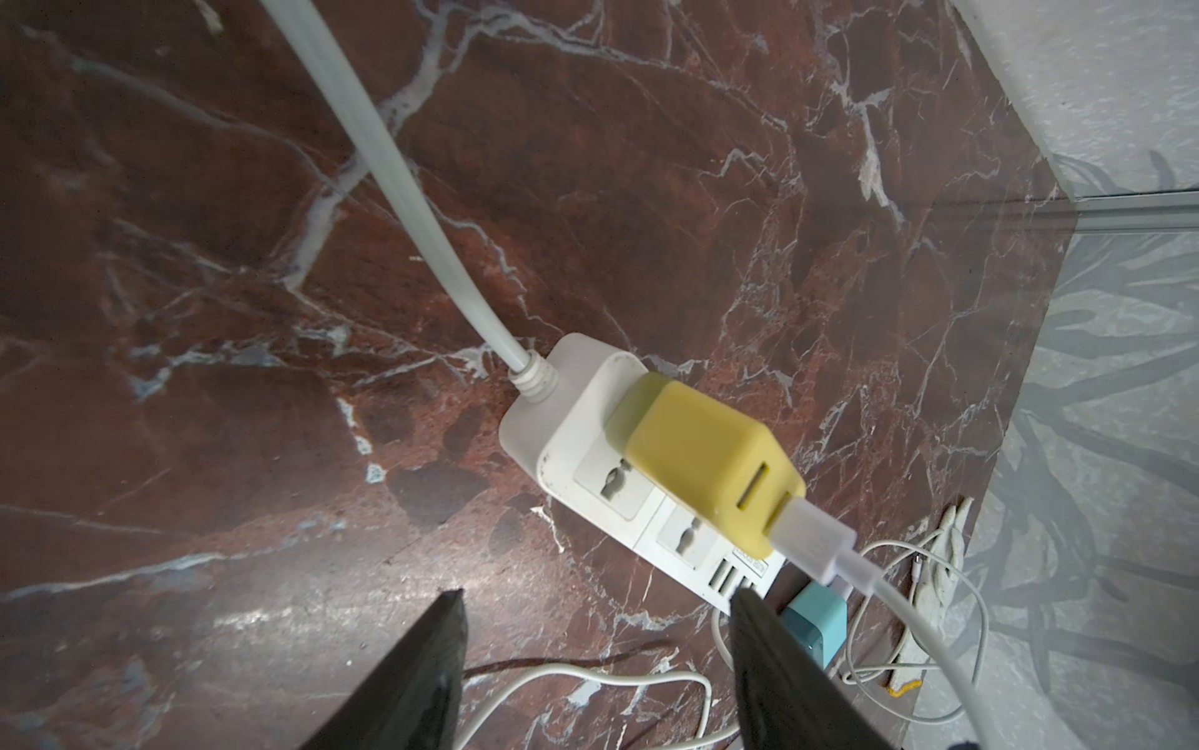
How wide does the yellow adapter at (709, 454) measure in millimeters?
26 millimetres.
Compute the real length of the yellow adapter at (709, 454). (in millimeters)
52 millimetres.
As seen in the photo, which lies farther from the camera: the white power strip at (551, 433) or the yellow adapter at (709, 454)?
The white power strip.
